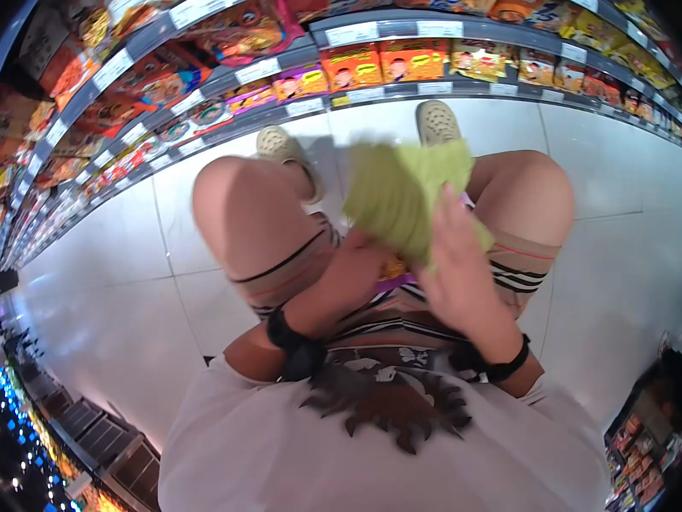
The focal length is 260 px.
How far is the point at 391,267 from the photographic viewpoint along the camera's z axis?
0.286 meters

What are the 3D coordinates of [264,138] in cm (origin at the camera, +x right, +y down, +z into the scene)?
(-23.9, -37.1, 74.2)

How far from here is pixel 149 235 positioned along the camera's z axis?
957 millimetres

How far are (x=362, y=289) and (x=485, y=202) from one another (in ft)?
0.804

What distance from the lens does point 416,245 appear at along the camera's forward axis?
0.226 meters

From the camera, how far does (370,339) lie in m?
0.403

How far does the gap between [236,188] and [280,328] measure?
7.49 inches

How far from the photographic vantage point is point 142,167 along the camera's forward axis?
70.5 centimetres

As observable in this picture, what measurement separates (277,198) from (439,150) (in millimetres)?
245

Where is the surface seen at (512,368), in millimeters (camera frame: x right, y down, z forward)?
(236, 152, 276)

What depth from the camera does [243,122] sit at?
0.662m

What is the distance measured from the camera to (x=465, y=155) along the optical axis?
26.6 centimetres

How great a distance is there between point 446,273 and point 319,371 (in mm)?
202

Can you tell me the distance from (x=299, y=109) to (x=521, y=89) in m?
0.652

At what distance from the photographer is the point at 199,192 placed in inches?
12.65

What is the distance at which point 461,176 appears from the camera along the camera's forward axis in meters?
0.267

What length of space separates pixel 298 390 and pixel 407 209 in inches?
9.01

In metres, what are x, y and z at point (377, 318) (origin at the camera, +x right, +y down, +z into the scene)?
(0.062, 0.106, 0.435)
